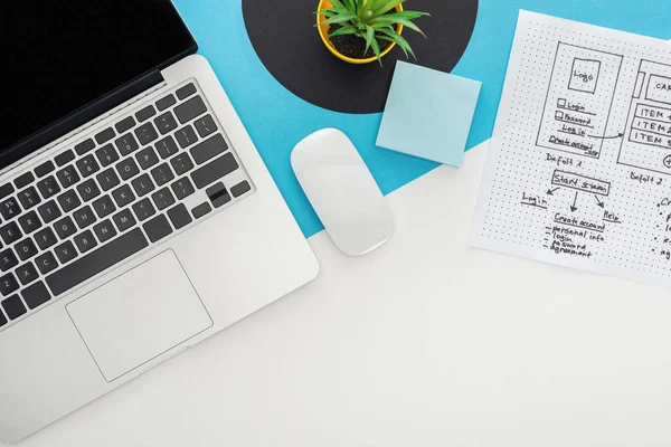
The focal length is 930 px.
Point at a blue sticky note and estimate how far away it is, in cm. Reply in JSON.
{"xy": [428, 114], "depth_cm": 80.5}
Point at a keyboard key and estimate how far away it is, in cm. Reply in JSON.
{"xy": [96, 262], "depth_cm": 77.0}
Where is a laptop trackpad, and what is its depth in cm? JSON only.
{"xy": [139, 315], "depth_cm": 78.4}
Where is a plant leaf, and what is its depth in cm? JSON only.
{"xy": [399, 21], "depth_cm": 74.7}
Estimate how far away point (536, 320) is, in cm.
82.4
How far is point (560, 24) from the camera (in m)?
0.81
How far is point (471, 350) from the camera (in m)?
0.82
